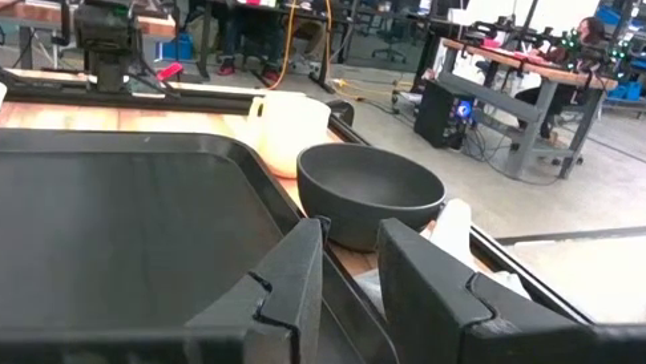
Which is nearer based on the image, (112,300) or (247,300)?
(247,300)

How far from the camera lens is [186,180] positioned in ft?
1.653

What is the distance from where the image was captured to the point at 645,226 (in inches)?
117.54

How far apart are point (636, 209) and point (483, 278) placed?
3.923m

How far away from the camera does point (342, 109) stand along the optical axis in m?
0.844

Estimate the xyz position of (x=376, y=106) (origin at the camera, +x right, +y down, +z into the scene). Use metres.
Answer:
(0.566, -0.794, 4.559)

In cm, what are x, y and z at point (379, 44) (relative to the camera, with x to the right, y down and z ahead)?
(68.3, -166.9, 520.6)

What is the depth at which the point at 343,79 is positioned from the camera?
5336 millimetres

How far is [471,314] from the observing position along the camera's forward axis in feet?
0.204

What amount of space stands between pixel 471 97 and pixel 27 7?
120.37 inches

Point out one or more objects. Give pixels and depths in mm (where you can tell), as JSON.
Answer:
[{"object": "black bowl", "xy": [370, 190], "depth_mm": 497}, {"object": "table", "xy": [281, 11]}]

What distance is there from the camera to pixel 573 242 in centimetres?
258.4

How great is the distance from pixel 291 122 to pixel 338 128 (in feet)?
0.781

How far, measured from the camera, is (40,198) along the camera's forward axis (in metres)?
0.411

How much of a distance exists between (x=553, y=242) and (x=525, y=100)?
148.9 centimetres

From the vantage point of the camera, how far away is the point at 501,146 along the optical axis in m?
3.852

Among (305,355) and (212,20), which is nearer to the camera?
(305,355)

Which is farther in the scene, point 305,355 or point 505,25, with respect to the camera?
point 505,25
